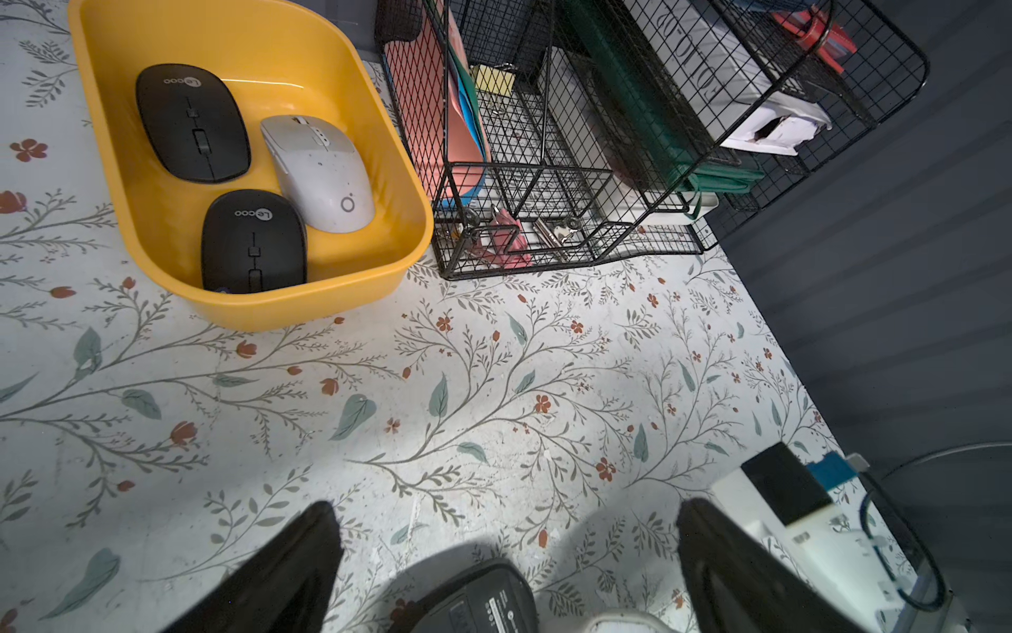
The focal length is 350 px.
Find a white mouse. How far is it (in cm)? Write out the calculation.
Pixel: (318, 161)
Edges: (302, 116), (341, 232)
Size in pixels = √((341 − 302)² + (232 − 116)²) = 122 px
Real size ≈ 9.0 cm
Distance = focal length × real size ÷ size in pixels = 350 × 9.0 ÷ 122 = 25.8 cm
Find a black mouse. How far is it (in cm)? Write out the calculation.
Pixel: (191, 117)
Edges: (173, 63), (213, 182)
Size in pixels = √((213 − 173)² + (182 − 63)²) = 126 px
Real size ≈ 8.5 cm
Distance = focal length × real size ÷ size in pixels = 350 × 8.5 ÷ 126 = 23.6 cm
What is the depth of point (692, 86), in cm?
31.6
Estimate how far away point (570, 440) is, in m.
0.301
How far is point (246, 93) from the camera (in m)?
0.302
